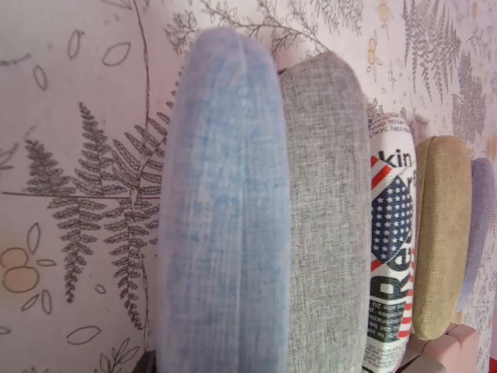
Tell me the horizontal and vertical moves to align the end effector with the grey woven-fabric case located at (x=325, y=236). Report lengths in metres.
0.047 m to the right, 0.030 m up.
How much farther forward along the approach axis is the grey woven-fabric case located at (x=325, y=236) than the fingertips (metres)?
0.034 m.
